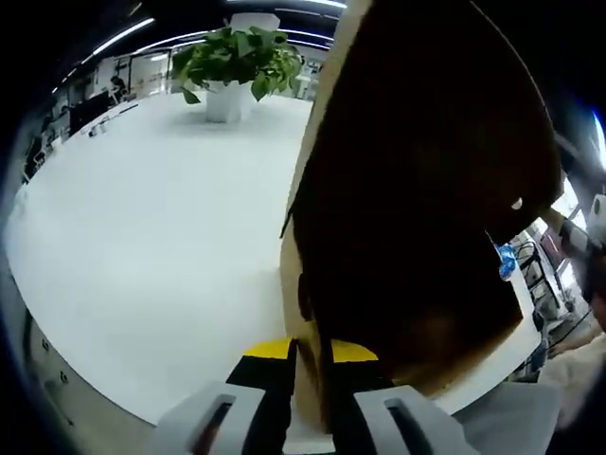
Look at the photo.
[request] Along the viewing direction, how far away is the spot at (291,171)?
A: 13.5 inches
B: 19.0 inches
[reply] A
[request] What's the straight distance from the spot at (154,317) over to the spot at (291,171)?
A: 12.2 inches
B: 19.1 inches
[reply] A
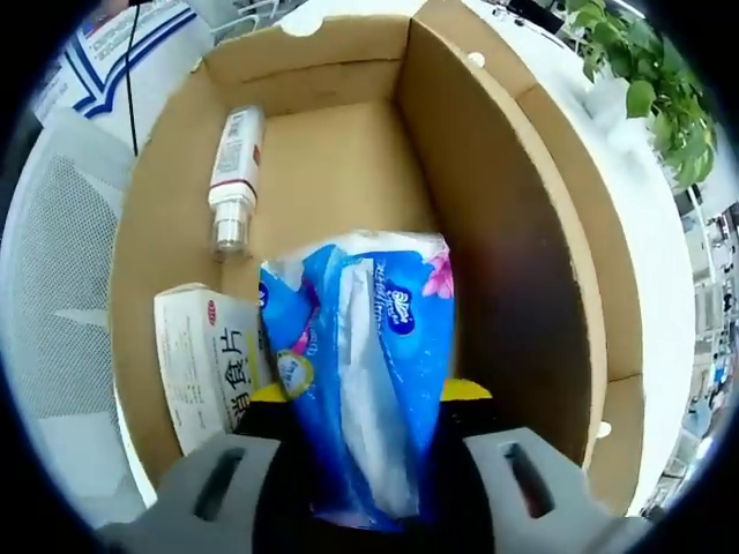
[request] Along the viewing direction, how far away is the spot at (310,146)?
A: 6.4 inches
B: 10.6 inches
[reply] A
[request] What's the straight distance from the spot at (310,146) over to the spot at (301,172)?
A: 1.0 inches
B: 0.4 inches
C: 1.7 inches
D: 0.6 inches
[reply] A
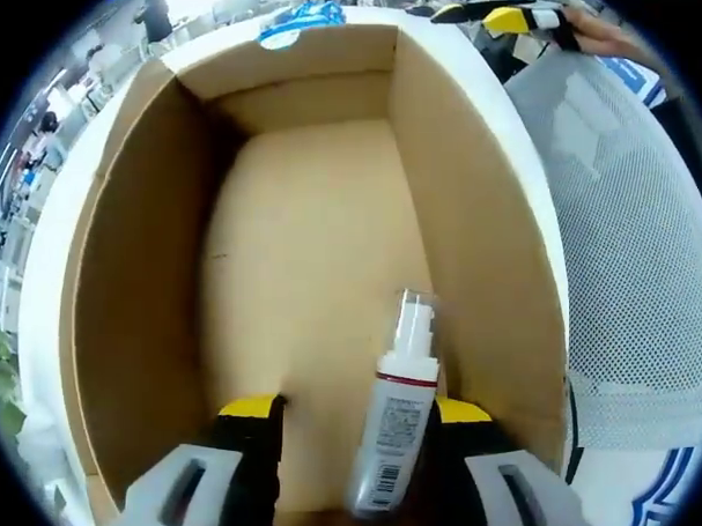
[request] Along the viewing direction, how far away is the spot at (366,334)?
A: 8.5 inches
B: 5.0 inches
C: 14.5 inches
D: 2.9 inches
[reply] B
[request] What's the straight distance from the spot at (440,180) over to the spot at (300,312)?
A: 3.9 inches
B: 13.5 inches
C: 7.3 inches
[reply] A
